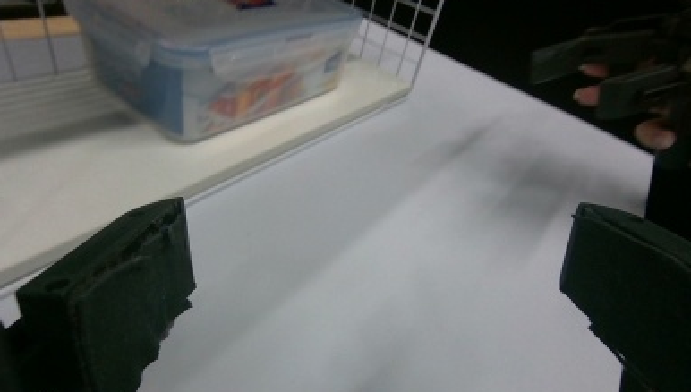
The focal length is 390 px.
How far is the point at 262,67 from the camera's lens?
0.27 metres

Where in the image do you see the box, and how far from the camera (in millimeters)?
(221,59), 233 millimeters

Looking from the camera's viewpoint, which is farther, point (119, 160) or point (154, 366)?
point (119, 160)

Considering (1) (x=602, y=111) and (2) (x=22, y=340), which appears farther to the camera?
(1) (x=602, y=111)

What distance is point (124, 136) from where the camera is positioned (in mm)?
251

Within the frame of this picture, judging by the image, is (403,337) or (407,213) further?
(407,213)

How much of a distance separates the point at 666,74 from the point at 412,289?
19.2 cm

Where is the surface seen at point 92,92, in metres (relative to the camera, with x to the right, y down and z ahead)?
(-0.184, -0.076, 0.279)

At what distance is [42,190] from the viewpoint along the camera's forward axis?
0.20 metres

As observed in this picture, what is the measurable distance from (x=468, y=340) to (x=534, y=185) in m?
0.20

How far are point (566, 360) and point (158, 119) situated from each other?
0.29 metres

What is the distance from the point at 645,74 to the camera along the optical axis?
0.23 m

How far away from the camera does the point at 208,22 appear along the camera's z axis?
0.808 feet

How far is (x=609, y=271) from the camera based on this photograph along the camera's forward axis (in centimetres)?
7.6

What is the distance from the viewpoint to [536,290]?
25.1 cm

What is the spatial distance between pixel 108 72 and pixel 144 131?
49 mm

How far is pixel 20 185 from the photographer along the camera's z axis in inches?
7.91

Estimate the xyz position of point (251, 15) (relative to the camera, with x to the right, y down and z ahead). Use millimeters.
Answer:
(-66, -126, 272)
